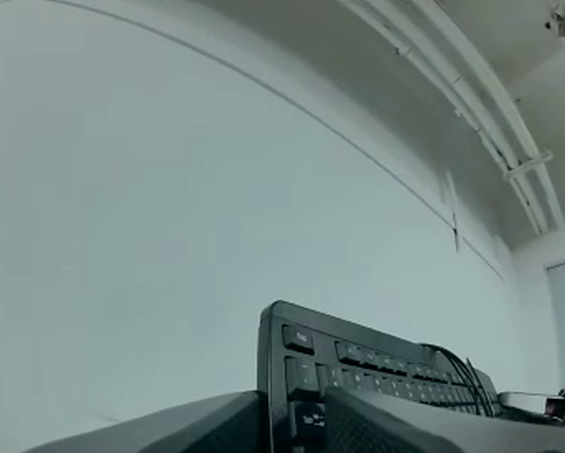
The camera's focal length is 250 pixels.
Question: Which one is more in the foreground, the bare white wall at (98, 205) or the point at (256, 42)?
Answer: bare white wall at (98, 205)

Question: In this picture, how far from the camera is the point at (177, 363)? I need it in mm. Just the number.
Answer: 437

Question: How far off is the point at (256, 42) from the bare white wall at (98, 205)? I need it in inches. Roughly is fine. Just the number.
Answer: 46

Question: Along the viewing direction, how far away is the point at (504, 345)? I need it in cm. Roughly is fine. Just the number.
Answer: 119

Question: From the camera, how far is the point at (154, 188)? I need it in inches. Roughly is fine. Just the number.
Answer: 23

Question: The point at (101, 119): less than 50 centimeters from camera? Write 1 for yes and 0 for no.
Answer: 0

